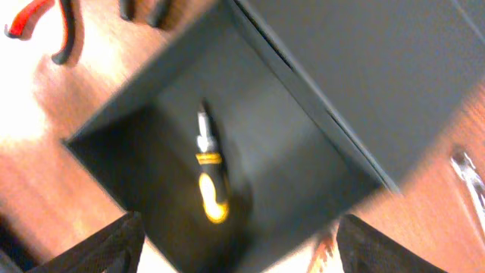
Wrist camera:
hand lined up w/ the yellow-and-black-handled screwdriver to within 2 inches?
no

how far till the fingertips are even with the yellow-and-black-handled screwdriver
5.3 inches

